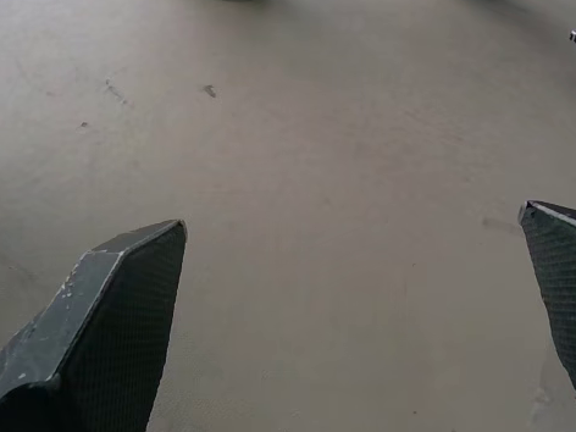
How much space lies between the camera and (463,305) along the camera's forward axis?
15.2cm

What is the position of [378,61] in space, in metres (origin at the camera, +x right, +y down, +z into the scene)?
(0.047, -0.080, 0.247)

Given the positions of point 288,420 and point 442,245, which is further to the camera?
point 442,245

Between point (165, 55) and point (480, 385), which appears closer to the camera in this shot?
point (480, 385)

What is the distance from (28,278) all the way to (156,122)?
75 mm

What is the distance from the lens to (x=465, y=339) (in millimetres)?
143

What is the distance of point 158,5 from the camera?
0.237 m

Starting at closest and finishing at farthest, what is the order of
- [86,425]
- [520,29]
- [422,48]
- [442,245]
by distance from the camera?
[86,425] < [442,245] < [422,48] < [520,29]

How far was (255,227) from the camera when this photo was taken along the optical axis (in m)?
0.156

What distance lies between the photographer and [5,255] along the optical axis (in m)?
0.132

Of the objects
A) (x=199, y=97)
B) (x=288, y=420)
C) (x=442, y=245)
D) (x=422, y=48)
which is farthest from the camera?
(x=422, y=48)

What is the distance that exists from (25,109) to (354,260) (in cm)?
12.4

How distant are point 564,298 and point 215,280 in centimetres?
9.0

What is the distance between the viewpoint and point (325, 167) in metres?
0.183

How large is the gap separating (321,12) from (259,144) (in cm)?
12.7

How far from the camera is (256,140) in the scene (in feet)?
0.607

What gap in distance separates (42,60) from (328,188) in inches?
4.80

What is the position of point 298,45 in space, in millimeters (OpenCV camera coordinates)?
(5, -86, 240)

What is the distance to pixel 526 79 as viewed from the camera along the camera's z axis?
0.878ft

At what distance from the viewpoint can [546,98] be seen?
0.257m

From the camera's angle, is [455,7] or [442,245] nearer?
[442,245]

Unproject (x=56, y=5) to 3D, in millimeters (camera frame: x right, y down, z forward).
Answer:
(-103, -94, 217)

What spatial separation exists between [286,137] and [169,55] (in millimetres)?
67
